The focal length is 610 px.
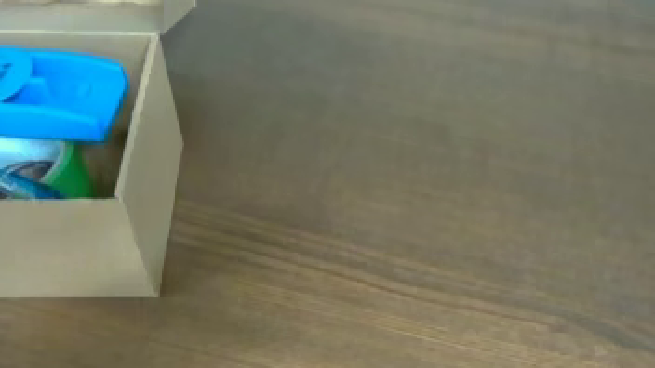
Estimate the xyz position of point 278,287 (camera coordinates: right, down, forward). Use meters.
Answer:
(-0.031, 0.068, 0.391)

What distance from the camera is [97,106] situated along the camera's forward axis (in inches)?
14.17

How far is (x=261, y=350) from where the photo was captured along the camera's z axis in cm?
36.3

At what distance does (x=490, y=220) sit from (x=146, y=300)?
0.795 feet

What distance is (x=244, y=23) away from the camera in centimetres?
57.0

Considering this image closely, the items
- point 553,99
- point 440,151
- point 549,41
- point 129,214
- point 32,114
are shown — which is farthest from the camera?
point 549,41

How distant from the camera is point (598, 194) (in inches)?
17.78

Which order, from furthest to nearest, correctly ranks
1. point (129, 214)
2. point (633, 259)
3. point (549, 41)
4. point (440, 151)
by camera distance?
point (549, 41)
point (440, 151)
point (633, 259)
point (129, 214)

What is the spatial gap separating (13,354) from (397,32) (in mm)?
407

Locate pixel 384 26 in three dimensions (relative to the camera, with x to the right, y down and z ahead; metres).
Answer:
(0.054, -0.146, 0.574)

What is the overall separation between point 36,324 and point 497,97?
390 millimetres

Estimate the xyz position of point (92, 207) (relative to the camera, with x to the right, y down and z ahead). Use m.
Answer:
(-0.116, 0.012, 0.302)

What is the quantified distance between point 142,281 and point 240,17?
0.978 ft

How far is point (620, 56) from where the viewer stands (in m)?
0.560

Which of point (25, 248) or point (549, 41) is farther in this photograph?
point (549, 41)

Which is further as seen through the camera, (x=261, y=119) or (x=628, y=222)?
(x=261, y=119)

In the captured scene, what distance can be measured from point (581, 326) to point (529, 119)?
7.49 inches

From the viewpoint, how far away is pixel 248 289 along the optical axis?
39.0 cm

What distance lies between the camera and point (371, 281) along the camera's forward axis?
1.300 ft

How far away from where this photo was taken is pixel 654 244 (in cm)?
42.3

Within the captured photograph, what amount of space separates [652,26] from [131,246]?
0.535m

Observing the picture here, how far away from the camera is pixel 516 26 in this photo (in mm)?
583

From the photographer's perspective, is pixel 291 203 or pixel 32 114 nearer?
pixel 32 114
